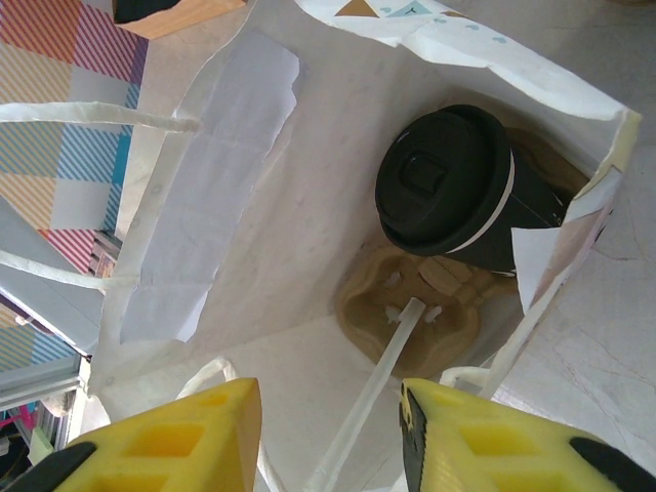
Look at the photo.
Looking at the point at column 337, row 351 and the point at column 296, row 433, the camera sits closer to the point at column 296, row 433.
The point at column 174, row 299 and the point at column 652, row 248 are 31.0cm apart.
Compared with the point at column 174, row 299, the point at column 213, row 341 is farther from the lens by 4.5cm.
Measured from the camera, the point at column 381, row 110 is 21.8cm away.
